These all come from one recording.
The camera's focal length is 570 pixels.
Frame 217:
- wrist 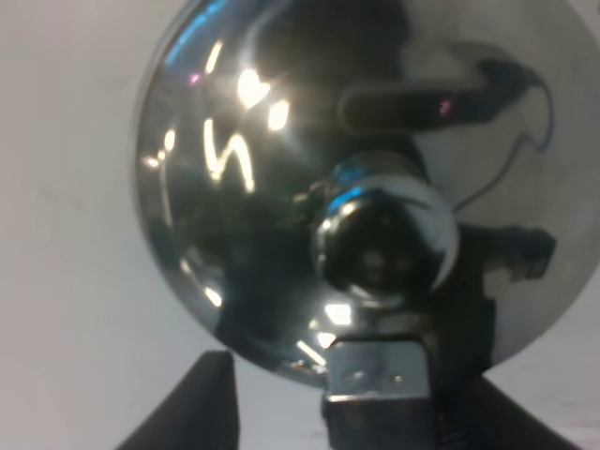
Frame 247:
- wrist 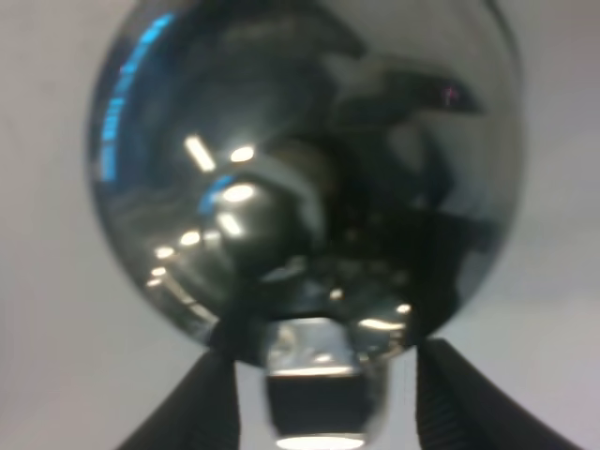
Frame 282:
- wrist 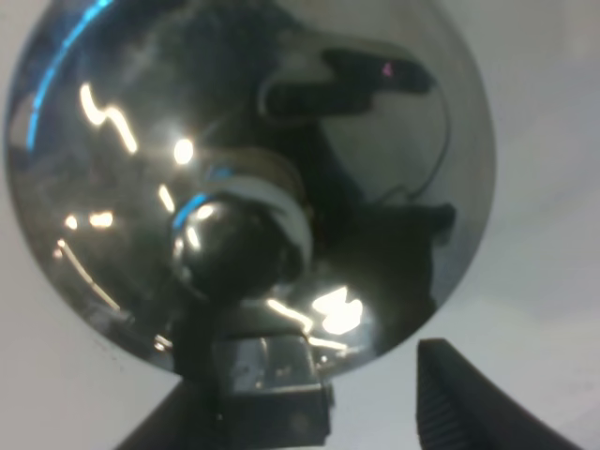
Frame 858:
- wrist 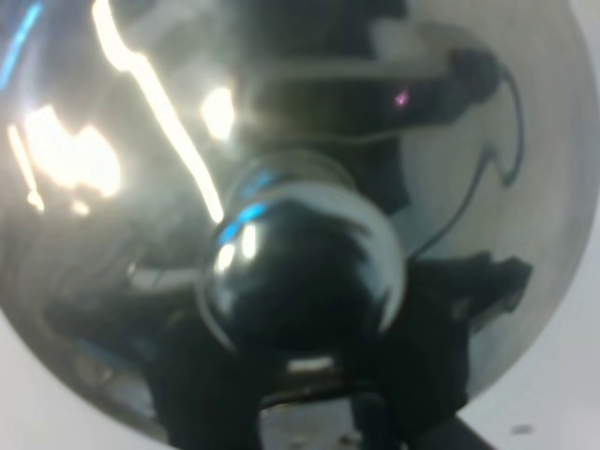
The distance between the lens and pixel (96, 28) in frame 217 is 17.1 centimetres.
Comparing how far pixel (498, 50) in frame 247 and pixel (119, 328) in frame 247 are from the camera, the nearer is pixel (498, 50) in frame 247.
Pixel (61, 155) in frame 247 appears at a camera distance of 20.8 centimetres.
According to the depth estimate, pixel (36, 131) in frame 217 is 18.3 centimetres from the camera.
